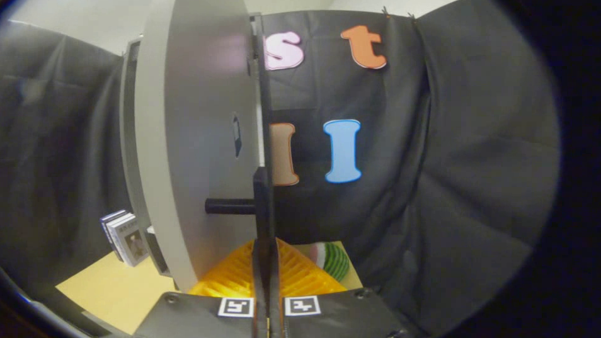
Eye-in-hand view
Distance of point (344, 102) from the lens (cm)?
42.1 cm.
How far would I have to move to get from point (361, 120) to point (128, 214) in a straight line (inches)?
18.8 in.
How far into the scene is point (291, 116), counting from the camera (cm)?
42.2 cm.
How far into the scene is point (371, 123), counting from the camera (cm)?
43.1 cm.
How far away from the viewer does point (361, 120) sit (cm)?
43.0 cm.
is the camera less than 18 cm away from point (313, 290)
Yes.
